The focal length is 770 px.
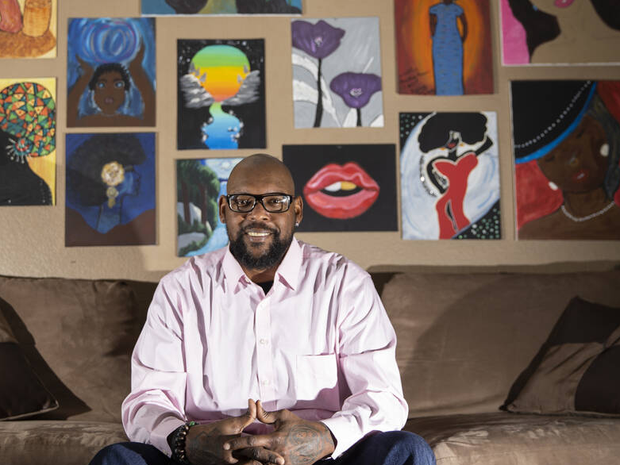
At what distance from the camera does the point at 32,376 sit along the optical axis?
8.46 ft

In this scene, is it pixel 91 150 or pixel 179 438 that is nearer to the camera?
pixel 179 438

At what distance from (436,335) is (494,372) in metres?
0.24

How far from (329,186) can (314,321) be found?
4.16ft

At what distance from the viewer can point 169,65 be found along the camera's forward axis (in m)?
3.27

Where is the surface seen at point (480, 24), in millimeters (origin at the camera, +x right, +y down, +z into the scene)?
(740, -907, 3403)

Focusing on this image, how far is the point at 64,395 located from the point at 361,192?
145cm

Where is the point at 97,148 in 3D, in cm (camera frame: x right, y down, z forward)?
(-90, -36, 321)

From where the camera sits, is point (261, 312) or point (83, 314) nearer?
point (261, 312)

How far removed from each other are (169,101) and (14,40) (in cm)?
71

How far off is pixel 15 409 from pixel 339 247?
1451 mm

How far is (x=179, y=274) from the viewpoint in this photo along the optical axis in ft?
7.09

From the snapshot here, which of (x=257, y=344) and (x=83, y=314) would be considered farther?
(x=83, y=314)

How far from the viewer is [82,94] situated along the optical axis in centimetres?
322

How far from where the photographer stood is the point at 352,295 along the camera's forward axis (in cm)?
211

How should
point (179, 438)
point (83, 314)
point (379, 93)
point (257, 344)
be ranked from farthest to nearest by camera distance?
point (379, 93) > point (83, 314) > point (257, 344) > point (179, 438)

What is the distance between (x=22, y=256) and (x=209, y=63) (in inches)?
44.8

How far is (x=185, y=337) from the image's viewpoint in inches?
82.1

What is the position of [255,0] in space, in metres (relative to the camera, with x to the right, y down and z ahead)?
(-0.24, -1.01, 3.31)

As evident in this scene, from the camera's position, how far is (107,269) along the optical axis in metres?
3.18

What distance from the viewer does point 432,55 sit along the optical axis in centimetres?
337

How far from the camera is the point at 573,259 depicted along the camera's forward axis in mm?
3351

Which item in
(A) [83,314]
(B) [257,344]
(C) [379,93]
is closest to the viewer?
(B) [257,344]
